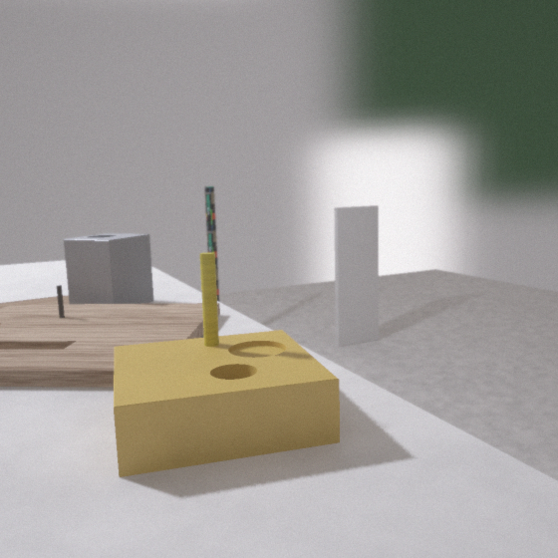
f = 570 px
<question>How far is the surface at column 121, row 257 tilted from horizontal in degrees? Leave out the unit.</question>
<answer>90</answer>
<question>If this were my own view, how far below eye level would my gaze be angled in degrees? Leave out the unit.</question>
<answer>10</answer>
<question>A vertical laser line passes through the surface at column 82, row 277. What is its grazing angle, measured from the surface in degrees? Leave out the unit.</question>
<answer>0</answer>
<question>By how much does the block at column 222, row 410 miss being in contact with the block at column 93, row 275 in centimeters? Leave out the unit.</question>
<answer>24</answer>
